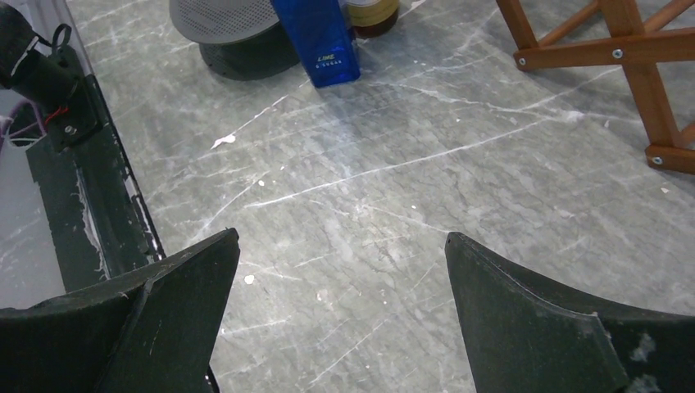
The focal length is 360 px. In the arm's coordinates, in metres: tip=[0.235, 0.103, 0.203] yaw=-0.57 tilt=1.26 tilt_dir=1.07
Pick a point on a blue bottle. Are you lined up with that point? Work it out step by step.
Blue bottle: pixel (315, 20)
Where the gripper would land if lowered vertically: (394, 293)
Gap right in the image ~ -0.055 m
Gap up in the image ~ 0.246 m
Image right, in the arm's axes = (cos(yaw), sin(yaw)) = (cos(-0.57), sin(-0.57)) = (0.842, -0.540)
Image up, in the arm's axes = (-sin(yaw), cos(yaw)) = (0.540, 0.842)
Move = gap right * image right + gap up * image up = -0.055 * (0.842, -0.540) + 0.246 * (0.540, 0.842) = (0.087, 0.237) m
Target = tip + move = (0.235, 0.103) + (0.087, 0.237) = (0.322, 0.340) m
Distance to move = sqrt(0.087**2 + 0.237**2) = 0.252 m
Lined up (within 0.02 m)? 0.252 >= 0.02, so no
